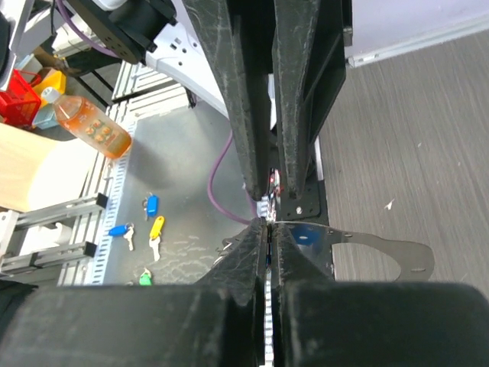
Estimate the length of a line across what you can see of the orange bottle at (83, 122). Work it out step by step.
Actual size ≈ 7.7 cm
Opposite edges: (74, 135), (95, 106)
Size in the image = √((95 − 74)² + (135 − 106)²) = 36 px
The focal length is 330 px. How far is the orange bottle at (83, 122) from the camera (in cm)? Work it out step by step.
Distance from the camera = focal length × actual size / size in the image = 330 × 7.7 / 36 = 70.6 cm
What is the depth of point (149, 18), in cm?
42.0
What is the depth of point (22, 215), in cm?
81.2
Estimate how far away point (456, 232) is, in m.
0.475
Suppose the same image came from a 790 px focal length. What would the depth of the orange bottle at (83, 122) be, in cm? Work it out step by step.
Distance from the camera = focal length × actual size / size in the image = 790 × 7.7 / 36 = 169.0 cm
